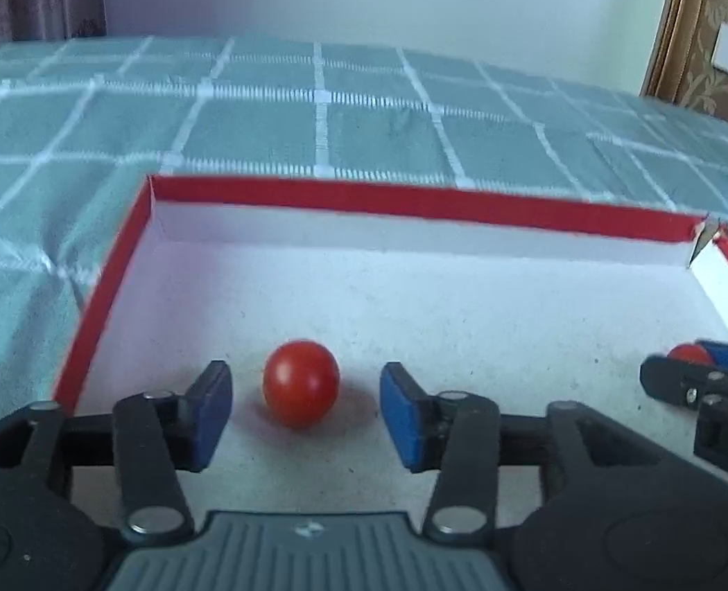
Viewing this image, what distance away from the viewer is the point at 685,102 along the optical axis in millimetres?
834

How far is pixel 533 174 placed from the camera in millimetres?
345

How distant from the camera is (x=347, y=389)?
0.614 ft

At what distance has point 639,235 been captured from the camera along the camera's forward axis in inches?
10.47

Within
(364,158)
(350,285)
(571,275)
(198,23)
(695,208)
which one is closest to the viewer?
(350,285)

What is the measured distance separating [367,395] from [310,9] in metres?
1.004

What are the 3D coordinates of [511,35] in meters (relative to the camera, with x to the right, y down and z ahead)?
(0.314, -0.520, 0.932)

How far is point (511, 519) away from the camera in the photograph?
15.1cm

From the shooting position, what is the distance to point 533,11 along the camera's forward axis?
889 millimetres

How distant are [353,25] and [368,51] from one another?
1.846ft

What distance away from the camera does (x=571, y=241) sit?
0.261m

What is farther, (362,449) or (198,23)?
(198,23)

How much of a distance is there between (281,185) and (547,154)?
243 mm

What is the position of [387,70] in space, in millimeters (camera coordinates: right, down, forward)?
(26, -214, 462)

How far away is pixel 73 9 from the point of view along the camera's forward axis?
3.065 feet

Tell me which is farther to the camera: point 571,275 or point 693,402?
point 571,275

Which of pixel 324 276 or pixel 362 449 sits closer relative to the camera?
pixel 362 449

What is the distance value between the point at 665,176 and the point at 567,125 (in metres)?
0.103

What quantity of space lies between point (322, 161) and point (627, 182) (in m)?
0.243

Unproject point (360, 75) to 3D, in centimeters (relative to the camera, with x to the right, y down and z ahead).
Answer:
(-0.1, -19.7, 43.6)

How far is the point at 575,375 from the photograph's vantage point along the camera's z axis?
0.209 metres

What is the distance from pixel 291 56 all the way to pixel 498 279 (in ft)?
1.094

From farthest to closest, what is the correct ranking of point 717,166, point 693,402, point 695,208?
point 717,166
point 695,208
point 693,402
